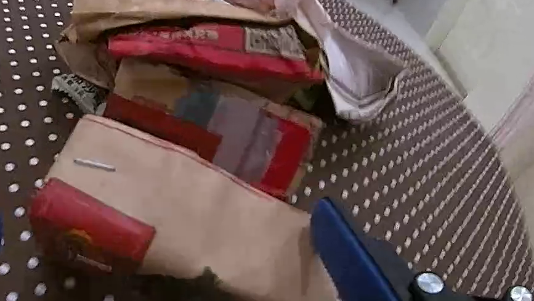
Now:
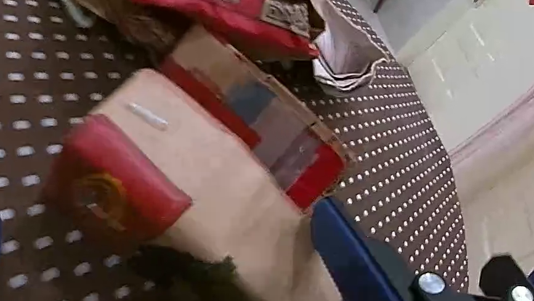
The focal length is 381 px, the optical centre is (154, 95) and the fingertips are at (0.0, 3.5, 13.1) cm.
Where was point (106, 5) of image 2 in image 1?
[105, 76]
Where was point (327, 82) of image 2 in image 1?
[353, 113]
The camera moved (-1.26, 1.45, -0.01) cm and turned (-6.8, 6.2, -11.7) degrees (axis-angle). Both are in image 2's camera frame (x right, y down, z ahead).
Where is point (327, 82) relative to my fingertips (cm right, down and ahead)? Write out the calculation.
In image 1: (353, 113)
Lens distortion: too large to triangulate
Estimated depth ≈ 20.5 cm
Right of the camera ≈ 10.1 cm
Down from the camera ≈ -0.8 cm
From the fingertips = (right, down, depth) - fingertips = (10.1, -0.8, 20.5) - (0.0, 3.5, 13.1) = (10.1, -4.3, 7.4) cm
Between the fingers? no
